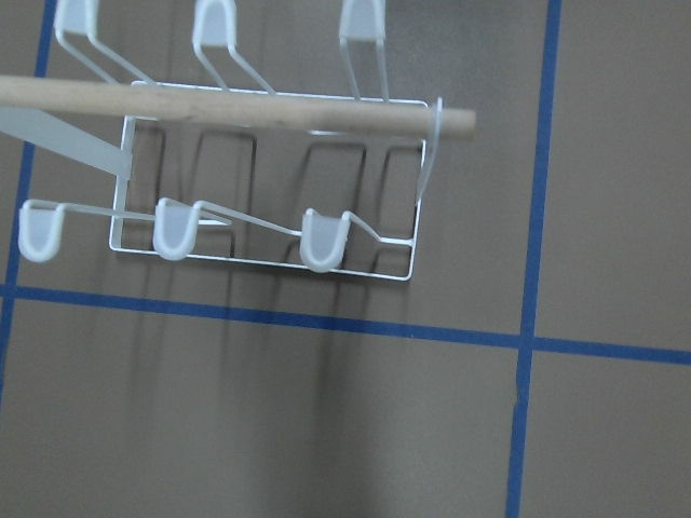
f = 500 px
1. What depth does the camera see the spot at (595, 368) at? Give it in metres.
0.356m
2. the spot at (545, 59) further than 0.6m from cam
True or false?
false
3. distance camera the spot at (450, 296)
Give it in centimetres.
36.7cm
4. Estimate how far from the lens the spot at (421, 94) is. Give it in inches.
14.8in
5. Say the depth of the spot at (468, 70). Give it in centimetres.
37.4cm
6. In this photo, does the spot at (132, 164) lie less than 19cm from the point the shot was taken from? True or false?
false
